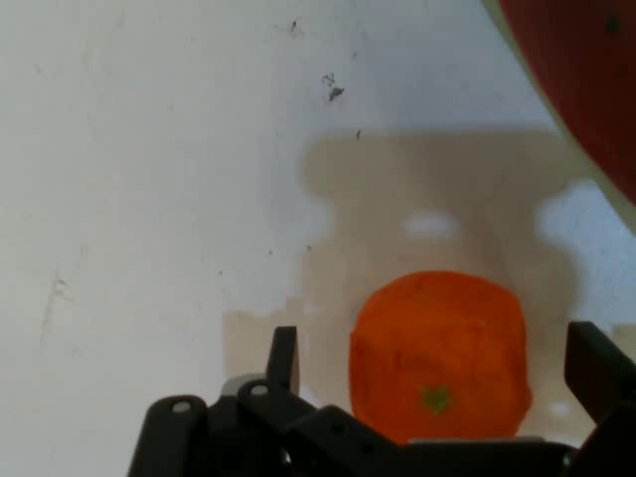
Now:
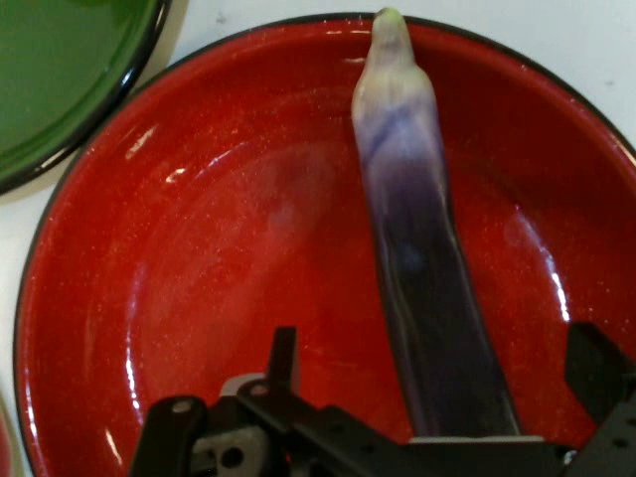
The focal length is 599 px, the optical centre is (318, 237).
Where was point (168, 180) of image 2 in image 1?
out of view
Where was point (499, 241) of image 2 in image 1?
out of view
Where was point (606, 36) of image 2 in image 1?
out of view
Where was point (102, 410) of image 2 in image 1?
out of view
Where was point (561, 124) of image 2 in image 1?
out of view
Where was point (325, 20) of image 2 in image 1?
out of view
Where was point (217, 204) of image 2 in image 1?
out of view
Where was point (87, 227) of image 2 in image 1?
out of view
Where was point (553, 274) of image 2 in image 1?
out of view
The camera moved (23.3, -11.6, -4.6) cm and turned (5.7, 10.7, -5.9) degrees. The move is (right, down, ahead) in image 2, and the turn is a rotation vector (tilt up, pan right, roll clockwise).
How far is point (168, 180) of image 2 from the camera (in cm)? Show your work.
In image 1: out of view, so can't triangulate
Estimated depth: about 25.1 cm
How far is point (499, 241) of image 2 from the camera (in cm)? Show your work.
In image 1: out of view, so can't triangulate
Estimated depth: about 24.1 cm
